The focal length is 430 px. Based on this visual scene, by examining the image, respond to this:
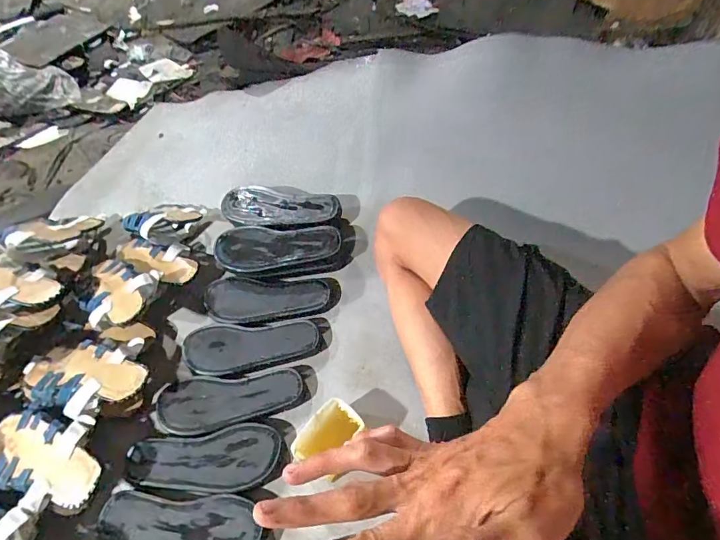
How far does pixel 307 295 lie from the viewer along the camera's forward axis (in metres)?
0.760

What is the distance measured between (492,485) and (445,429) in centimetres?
33.7

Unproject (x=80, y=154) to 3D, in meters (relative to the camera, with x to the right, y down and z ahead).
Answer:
(-0.718, -0.298, 1.102)

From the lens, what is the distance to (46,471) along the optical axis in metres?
0.607

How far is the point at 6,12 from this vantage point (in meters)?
1.521

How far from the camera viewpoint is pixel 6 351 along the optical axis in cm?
73.6

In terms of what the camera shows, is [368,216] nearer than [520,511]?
No

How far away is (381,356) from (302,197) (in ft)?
1.156

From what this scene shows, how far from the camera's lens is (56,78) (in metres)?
1.211

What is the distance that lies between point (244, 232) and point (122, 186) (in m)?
0.427

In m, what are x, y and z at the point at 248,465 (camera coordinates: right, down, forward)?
(-0.163, 0.285, 0.628)

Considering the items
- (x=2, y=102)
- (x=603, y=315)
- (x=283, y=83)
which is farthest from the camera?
(x=2, y=102)

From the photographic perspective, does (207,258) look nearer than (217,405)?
No

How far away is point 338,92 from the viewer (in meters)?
0.892

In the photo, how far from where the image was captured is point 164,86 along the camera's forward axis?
124.7 centimetres

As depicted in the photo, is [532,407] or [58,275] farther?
[58,275]

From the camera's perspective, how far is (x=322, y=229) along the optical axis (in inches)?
30.89

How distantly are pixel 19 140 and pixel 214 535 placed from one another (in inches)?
44.84

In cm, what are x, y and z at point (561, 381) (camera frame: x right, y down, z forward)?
(14.3, 7.9, 30.3)

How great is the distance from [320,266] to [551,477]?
57.4 centimetres

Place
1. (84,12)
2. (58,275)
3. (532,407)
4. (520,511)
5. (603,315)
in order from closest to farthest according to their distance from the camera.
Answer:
(520,511)
(532,407)
(603,315)
(58,275)
(84,12)

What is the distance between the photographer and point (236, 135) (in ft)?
3.393

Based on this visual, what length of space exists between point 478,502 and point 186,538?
0.506 m
